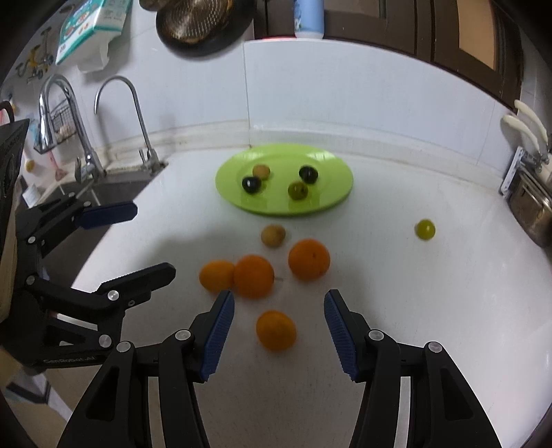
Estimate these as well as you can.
| distance the green plate near column 331, row 165 to the tan fruit near column 272, row 235 | 8 inches. |
| distance the surface at column 281, row 281 to the lone green fruit near column 425, row 230 | 8 inches. |
| distance the surface at column 214, row 76 to the surface at column 190, row 311 | 17 inches. |
| distance the surface at column 158, row 76 to the surface at column 105, row 182 | 13 inches. |
| distance the surface at column 434, row 200 to the surface at column 176, row 337 | 16 inches. |
